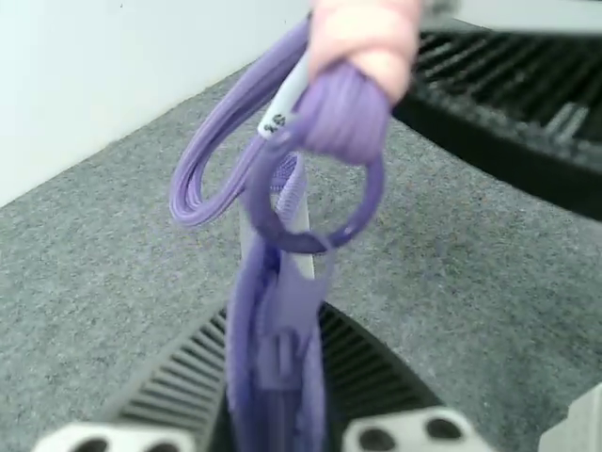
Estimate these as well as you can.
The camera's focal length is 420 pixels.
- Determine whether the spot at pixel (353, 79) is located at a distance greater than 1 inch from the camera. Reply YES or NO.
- YES
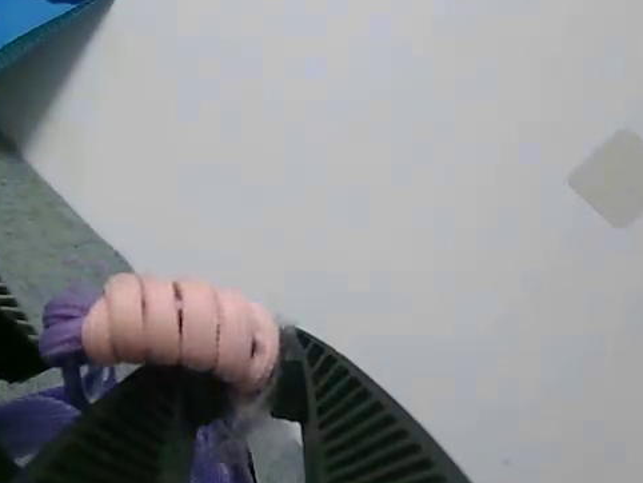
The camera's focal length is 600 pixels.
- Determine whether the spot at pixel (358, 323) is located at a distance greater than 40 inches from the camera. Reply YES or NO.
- NO
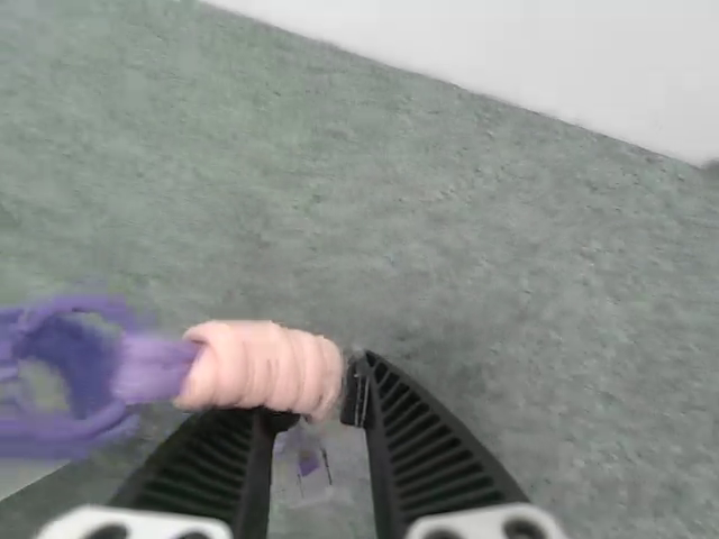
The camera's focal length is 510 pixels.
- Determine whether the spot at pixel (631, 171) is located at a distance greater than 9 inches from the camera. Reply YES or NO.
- YES
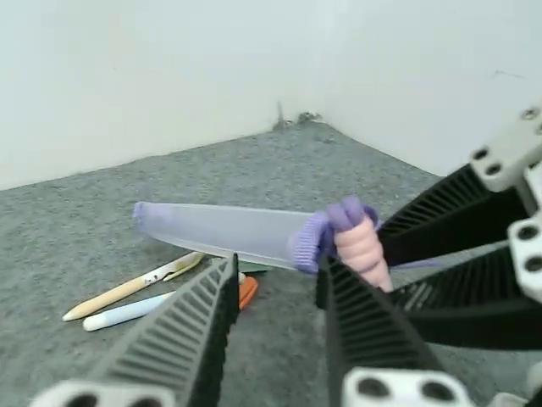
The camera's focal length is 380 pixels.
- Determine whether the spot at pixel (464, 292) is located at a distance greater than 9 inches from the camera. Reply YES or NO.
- NO
